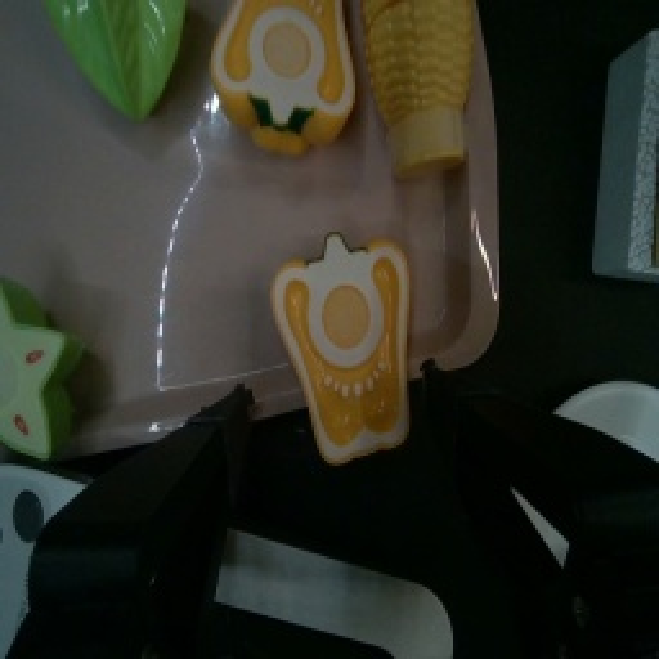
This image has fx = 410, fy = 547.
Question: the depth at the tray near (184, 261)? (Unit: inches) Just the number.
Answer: 6.3

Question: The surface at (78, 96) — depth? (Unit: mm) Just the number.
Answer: 155

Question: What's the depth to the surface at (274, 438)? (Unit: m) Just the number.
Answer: 0.167

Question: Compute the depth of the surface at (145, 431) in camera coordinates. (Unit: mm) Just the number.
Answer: 153

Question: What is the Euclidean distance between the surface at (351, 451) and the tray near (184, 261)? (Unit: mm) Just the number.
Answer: 86

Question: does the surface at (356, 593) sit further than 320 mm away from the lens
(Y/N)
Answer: N

